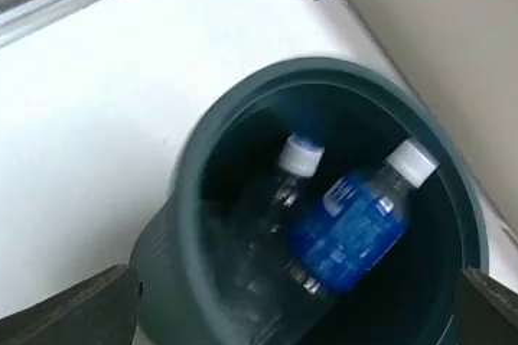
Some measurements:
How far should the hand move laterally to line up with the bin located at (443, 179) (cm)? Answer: right: 9.9 centimetres
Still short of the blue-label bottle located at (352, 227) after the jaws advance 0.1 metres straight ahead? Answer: yes
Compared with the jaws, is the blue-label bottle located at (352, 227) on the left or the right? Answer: right
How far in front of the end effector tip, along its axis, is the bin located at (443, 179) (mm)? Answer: 204 millimetres
